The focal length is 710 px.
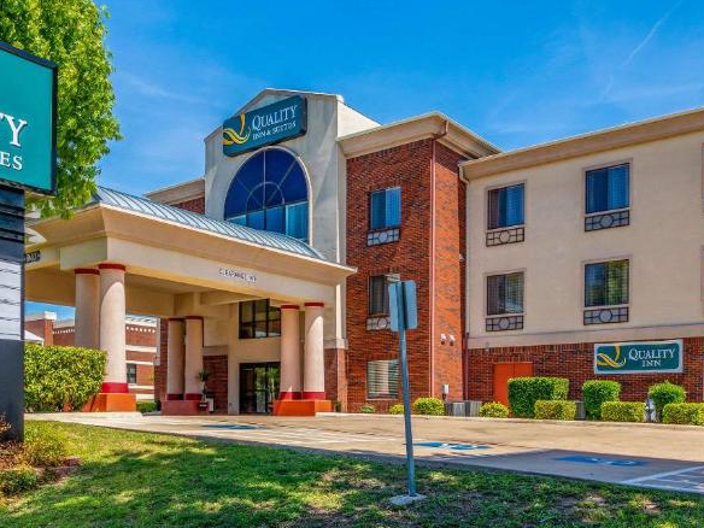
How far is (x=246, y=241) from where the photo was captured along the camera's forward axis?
2587cm

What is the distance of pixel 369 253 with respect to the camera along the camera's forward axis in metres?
30.6

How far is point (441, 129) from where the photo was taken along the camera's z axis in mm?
28999

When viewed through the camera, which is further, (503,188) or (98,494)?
(503,188)

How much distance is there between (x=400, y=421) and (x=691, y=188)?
13.4m

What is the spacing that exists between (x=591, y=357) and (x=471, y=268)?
255 inches

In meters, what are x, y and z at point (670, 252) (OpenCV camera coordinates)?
(11.60, -0.41, 25.58)

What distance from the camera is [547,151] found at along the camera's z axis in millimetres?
28716

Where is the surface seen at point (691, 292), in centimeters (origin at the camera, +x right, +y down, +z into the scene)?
(1208, 102, 2500)

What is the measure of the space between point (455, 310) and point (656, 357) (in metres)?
8.23

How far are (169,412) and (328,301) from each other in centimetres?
925

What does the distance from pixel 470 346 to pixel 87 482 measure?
22.4m

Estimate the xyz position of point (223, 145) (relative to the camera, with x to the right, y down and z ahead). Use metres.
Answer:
(-6.36, -5.88, 35.35)

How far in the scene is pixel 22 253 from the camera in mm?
11242

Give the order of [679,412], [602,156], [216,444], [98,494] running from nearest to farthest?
[98,494] < [216,444] < [679,412] < [602,156]

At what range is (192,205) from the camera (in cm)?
3797

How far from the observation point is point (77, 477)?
997cm

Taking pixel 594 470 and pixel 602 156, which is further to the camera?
pixel 602 156

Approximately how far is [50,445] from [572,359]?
2135cm

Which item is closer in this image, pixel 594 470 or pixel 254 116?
pixel 594 470

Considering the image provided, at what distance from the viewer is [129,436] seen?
12926mm

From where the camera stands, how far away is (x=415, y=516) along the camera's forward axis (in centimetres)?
723

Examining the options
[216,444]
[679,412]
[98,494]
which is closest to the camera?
[98,494]
